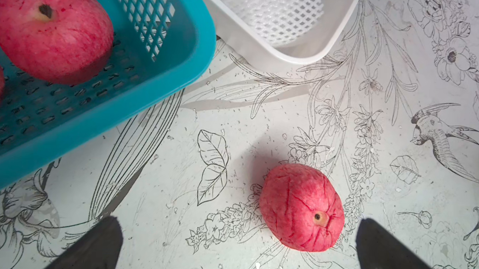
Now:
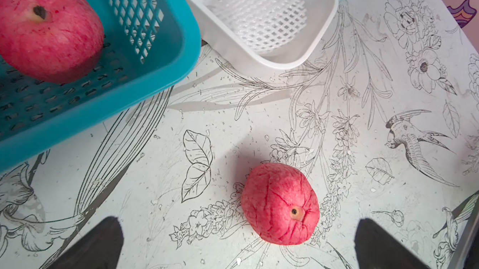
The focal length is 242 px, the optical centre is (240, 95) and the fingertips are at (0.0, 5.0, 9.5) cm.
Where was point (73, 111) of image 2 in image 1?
[86, 115]
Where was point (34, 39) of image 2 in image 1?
[40, 40]
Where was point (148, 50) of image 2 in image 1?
[160, 47]
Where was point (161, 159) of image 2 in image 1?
[175, 160]
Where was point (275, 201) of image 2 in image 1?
[297, 206]
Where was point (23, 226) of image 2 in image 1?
[38, 231]
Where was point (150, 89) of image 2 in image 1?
[163, 90]
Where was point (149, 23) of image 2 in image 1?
[159, 19]
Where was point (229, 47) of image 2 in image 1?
[244, 41]
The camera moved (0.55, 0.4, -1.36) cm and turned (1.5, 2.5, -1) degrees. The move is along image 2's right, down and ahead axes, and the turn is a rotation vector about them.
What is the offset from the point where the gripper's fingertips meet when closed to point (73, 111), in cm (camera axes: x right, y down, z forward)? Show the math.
Same point in image 1: (86, 115)
Lens distortion: small
Without the rotation = (86, 115) rotated by (-1.5, -2.5, 1) degrees = (70, 119)
Disparity in y = 119 - 111 = 8 px, too small to triangulate
Depth by eye ~ 13.2 cm
Right of the camera = (x - centre x) * depth / focal length = (73 - 240) * 13.2 / 242 = -9.1 cm
Down from the camera = (y - centre y) * depth / focal length = (111 - 95) * 13.2 / 242 = 0.9 cm
Offset = (right, down, depth) - fingertips = (-9.1, 0.9, 13.2) - (0.0, 5.0, 9.5) = (-9.1, -4.1, 3.7) cm
Is that point where the fingertips would close? no
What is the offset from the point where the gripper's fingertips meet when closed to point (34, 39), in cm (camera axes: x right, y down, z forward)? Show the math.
Same point in image 1: (40, 40)
Lens distortion: small
Without the rotation = (40, 40) rotated by (-1.5, -2.5, 1) degrees = (24, 41)
Disparity in x = 24 - 34 = -10 px
Pixels from centre = 24 - 240 = -216 px
Depth = (focal length * move right - pixels from centre * move ahead) / disparity = (242 * 0.55 - (-216) * (-1.36)) / (-10) = (133.1 - 293.76) / (-10) = -160.66 / (-10) = 16.1 cm
Right of the camera ~ -13.7 cm
Down from the camera ~ -3.5 cm
Offset = (right, down, depth) - fingertips = (-13.7, -3.5, 16.1) - (0.0, 5.0, 9.5) = (-13.7, -8.5, 6.6) cm
Is that point where the fingertips would close? no
